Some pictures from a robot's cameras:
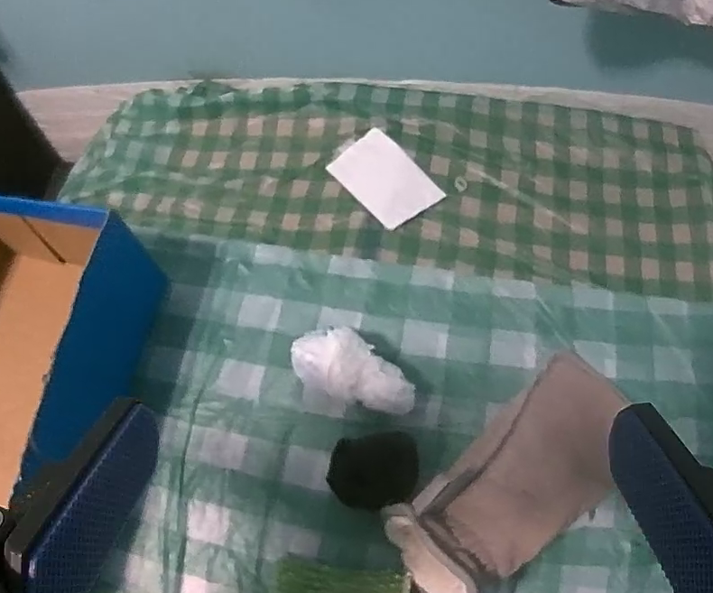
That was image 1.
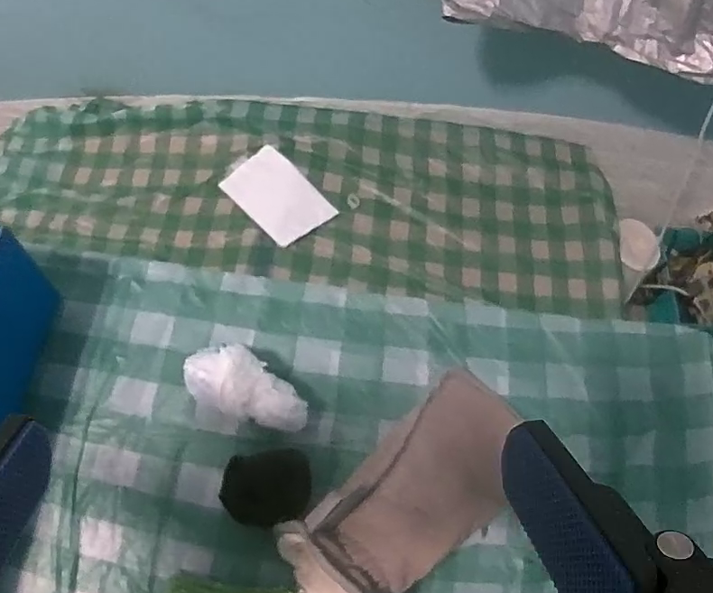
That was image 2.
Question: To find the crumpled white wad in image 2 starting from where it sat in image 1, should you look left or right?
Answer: Left

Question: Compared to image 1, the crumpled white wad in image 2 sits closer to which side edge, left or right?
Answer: Left

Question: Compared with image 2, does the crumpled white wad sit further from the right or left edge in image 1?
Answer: Left

